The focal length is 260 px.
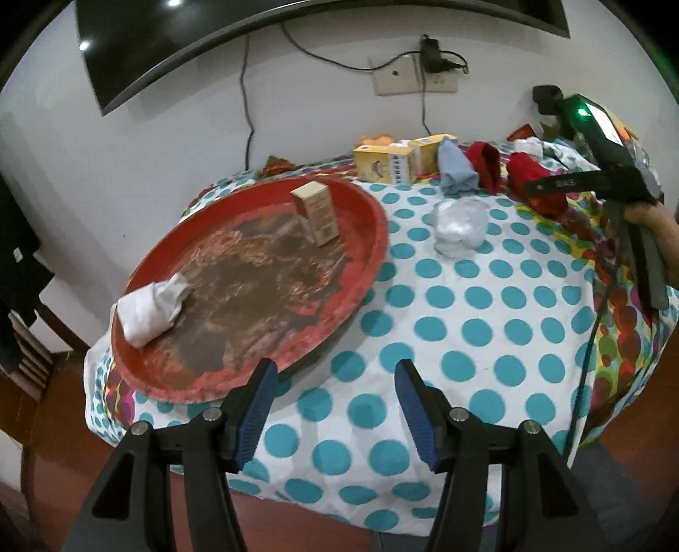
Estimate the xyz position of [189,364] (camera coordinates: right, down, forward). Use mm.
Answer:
(-133, 66, 205)

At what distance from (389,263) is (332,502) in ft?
0.664

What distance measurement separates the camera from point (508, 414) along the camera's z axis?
0.125 m

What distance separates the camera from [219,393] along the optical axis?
0.140m

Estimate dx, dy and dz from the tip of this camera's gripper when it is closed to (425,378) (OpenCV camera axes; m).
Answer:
(0.060, 0.022, 0.028)

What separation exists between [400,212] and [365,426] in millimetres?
241

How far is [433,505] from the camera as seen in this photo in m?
0.104

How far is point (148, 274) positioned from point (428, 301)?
0.351 metres

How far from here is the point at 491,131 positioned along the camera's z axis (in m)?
0.426

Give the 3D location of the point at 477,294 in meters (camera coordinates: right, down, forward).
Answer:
(0.118, 0.001, 0.194)

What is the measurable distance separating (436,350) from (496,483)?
103 millimetres

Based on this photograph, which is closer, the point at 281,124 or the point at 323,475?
the point at 323,475

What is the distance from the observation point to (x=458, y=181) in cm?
27.9

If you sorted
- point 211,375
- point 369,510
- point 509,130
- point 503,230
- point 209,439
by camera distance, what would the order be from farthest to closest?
point 509,130, point 503,230, point 211,375, point 369,510, point 209,439

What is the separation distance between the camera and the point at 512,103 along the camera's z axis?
14.35 inches

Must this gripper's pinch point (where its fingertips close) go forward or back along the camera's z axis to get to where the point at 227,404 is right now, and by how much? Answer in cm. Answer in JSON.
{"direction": "back", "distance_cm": 5.0}

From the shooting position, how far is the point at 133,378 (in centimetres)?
15.8

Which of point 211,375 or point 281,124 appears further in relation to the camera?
point 281,124

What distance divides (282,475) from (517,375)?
170 mm

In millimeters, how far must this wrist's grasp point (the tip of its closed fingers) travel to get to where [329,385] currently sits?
50

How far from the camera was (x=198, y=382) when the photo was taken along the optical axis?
0.191 meters

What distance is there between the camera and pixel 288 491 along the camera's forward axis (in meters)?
0.133

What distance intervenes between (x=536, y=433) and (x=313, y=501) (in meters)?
0.138

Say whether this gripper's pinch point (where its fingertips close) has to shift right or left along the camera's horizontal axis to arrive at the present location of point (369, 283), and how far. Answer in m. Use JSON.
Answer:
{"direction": "right", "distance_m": 0.023}

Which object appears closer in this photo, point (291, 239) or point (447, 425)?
point (447, 425)

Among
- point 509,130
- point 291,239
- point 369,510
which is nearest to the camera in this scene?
point 369,510

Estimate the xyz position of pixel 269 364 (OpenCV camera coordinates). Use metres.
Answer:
(-0.028, 0.031, 0.108)
